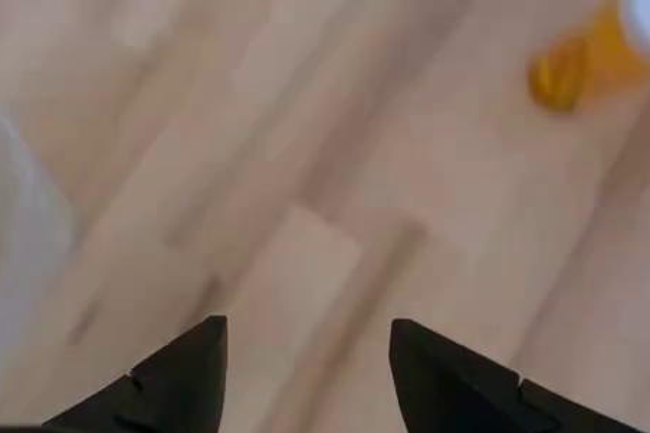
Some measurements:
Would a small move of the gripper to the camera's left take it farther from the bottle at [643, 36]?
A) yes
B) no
A
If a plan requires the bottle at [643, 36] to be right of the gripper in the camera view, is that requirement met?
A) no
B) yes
B
